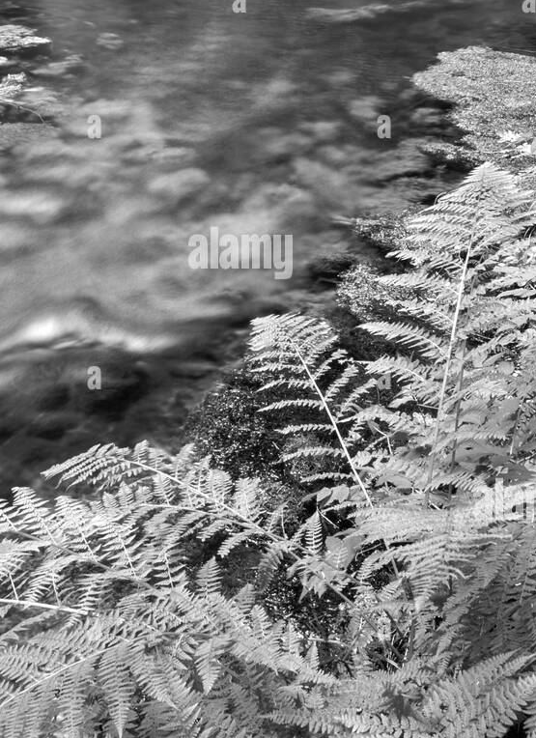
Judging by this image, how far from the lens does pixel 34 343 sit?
12.1 feet

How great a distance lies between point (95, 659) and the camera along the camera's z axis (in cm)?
184

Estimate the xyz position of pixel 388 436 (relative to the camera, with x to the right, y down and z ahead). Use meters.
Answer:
(0.35, 0.19, 2.60)

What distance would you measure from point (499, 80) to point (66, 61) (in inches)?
130

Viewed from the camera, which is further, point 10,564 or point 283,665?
point 10,564

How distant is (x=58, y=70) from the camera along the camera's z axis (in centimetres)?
643

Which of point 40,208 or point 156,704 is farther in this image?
point 40,208

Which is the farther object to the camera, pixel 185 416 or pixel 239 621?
pixel 185 416

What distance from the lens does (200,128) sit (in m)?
5.62

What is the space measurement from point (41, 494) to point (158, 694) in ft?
4.29

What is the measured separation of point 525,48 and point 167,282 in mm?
4262

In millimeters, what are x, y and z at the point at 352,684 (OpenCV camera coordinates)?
(168, 625, 1805)

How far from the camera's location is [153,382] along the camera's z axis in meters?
3.47

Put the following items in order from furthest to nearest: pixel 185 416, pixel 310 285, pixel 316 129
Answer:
pixel 316 129
pixel 310 285
pixel 185 416

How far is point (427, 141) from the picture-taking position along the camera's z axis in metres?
5.35

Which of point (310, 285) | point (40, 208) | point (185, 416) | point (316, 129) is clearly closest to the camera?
point (185, 416)

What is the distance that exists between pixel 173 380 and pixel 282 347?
31.9 inches

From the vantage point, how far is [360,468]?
8.26ft

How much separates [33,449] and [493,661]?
1.96 meters

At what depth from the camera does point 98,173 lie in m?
5.07

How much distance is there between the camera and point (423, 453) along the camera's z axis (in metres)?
2.61

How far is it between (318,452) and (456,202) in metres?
0.90

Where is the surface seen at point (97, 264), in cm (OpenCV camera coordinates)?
(-84, -52, 426)
